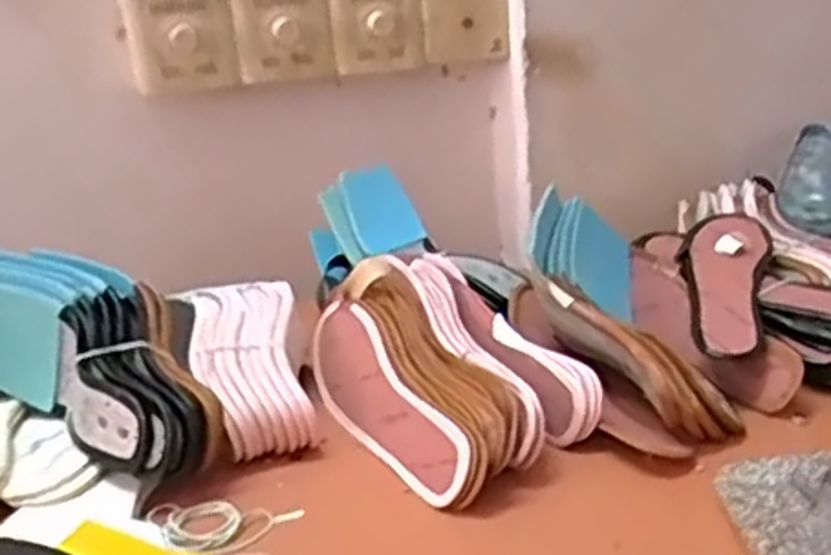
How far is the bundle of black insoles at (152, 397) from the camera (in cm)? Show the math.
Opposite edges: (142, 285), (142, 482)
Actual span ≈ 13.2 cm
Apparent span = 482 - 285 = 197 px
Focal length ≈ 1020 px
Distance from the camera = focal length * actual span / apparent span = 1020 * 13.2 / 197 = 68.3 cm
